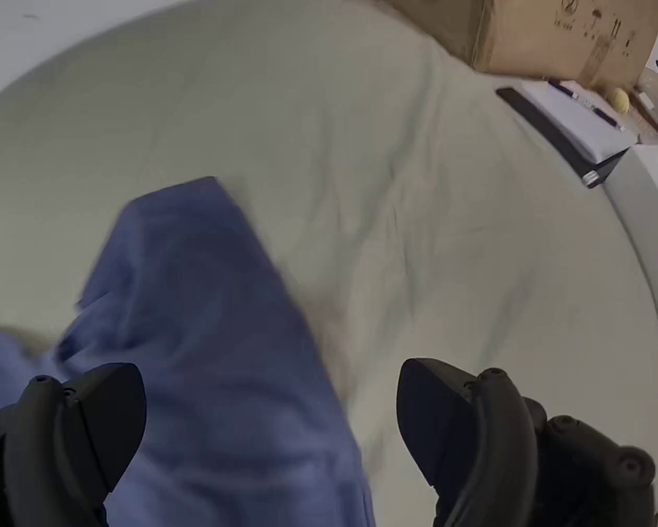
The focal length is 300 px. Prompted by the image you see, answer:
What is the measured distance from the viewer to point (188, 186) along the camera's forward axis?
195mm

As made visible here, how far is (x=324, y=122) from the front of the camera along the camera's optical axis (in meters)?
0.244

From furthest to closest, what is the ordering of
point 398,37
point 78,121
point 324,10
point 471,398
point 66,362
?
1. point 324,10
2. point 398,37
3. point 78,121
4. point 66,362
5. point 471,398

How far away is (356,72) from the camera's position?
0.286 meters

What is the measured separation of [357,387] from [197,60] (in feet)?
1.357

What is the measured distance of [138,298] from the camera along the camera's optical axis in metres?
0.157

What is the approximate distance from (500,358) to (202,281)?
19.3 cm

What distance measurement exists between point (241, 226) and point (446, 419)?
0.526ft

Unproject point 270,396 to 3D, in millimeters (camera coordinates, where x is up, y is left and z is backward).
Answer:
(-73, 29, -150)

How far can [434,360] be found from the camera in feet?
0.351

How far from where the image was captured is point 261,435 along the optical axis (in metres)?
0.141

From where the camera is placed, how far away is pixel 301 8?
0.398 m

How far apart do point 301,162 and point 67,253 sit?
0.689ft

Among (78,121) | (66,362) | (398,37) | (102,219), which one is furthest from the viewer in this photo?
(398,37)

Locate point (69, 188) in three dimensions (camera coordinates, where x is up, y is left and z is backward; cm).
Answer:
(7.0, 25.2, -20.6)

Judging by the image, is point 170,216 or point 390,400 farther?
point 170,216

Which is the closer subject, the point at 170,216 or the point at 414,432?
the point at 414,432

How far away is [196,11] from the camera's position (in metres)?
0.419

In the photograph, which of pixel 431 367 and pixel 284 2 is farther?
pixel 284 2

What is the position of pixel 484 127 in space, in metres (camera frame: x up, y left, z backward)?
(0.129, -0.163, -0.256)

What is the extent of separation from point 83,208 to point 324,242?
215 millimetres

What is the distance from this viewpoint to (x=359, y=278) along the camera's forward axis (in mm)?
183

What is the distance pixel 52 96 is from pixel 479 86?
671 millimetres
